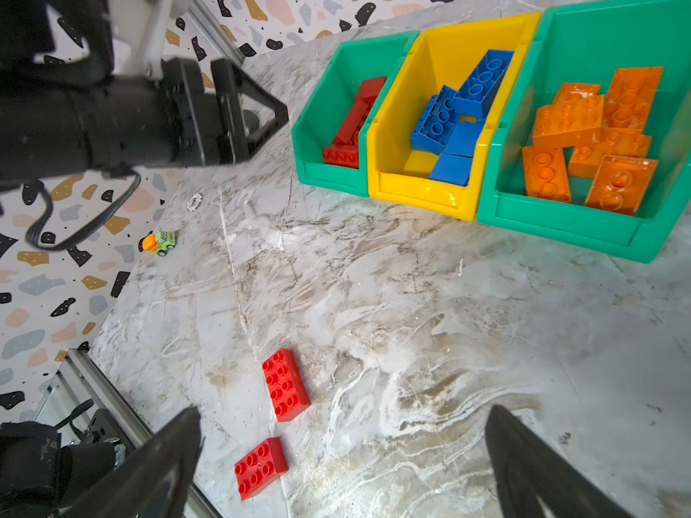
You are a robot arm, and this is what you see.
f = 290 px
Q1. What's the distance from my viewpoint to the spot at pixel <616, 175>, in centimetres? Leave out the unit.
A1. 22.7

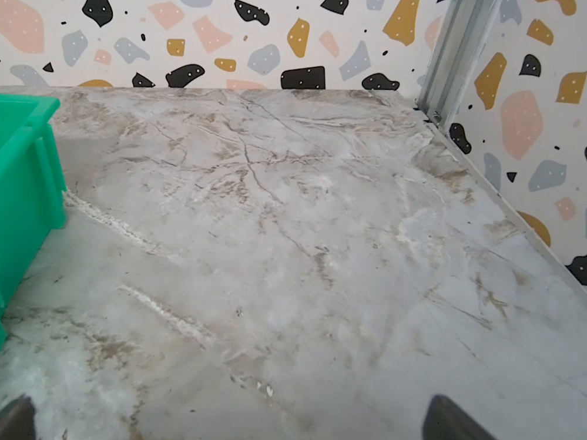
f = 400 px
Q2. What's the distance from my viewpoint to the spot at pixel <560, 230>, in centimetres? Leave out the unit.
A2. 39.9

